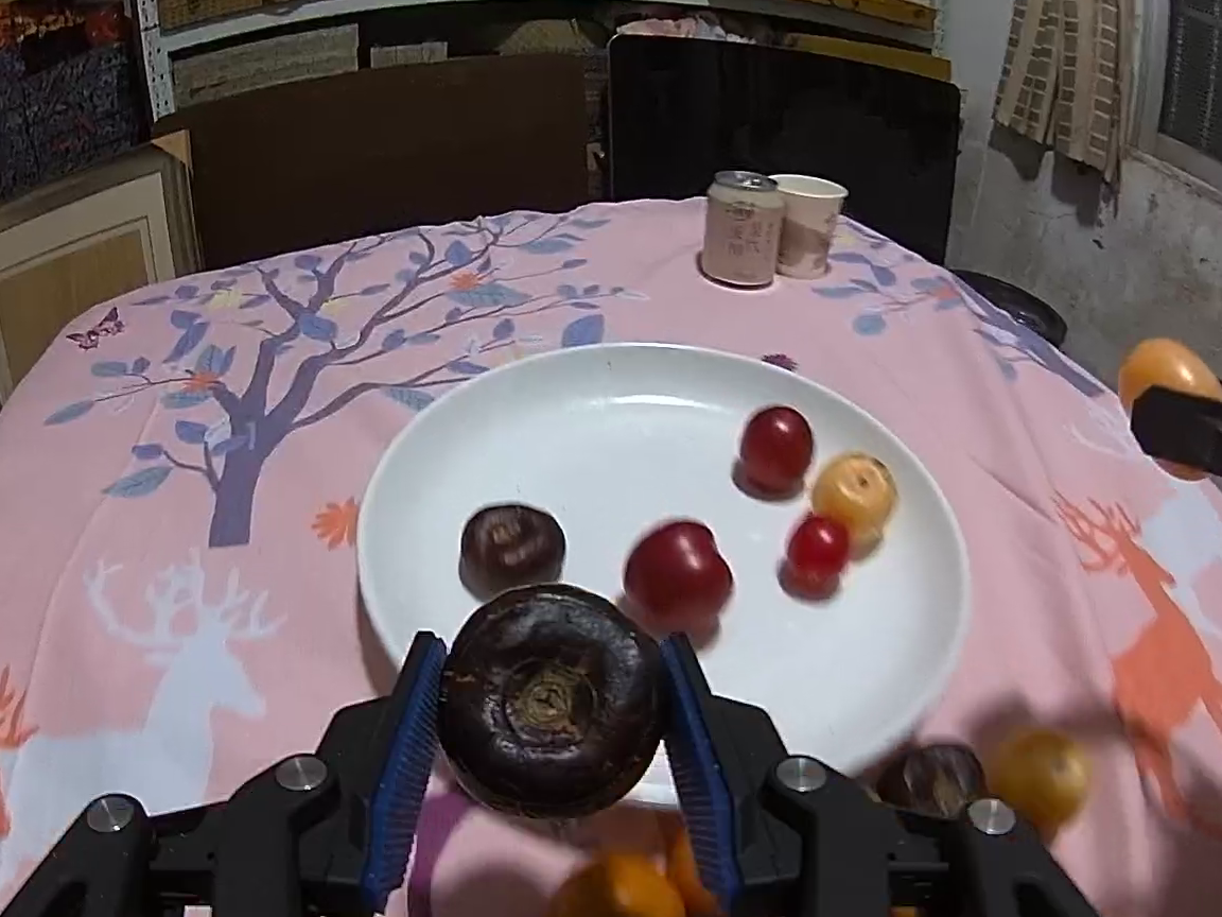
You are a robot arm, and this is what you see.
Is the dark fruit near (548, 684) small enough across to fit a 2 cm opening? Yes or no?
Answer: No
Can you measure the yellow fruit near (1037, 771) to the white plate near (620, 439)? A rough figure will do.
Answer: About 25 cm
